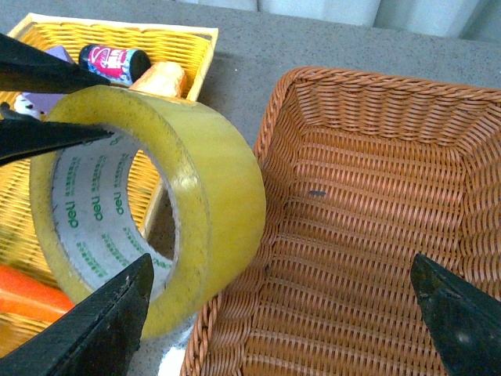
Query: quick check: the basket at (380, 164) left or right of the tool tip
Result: Right for the basket at (380, 164).
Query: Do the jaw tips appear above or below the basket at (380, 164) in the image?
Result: The jaw tips appear below the basket at (380, 164) in the image.
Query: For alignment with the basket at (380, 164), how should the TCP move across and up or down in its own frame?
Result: Go 12.7 centimeters to the right and 6.9 centimeters down.
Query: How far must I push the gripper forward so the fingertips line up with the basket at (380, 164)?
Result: About 22.1 centimeters, forward only.
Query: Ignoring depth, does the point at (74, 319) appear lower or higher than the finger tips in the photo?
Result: In the photo, the point at (74, 319) appears lower than the finger tips.
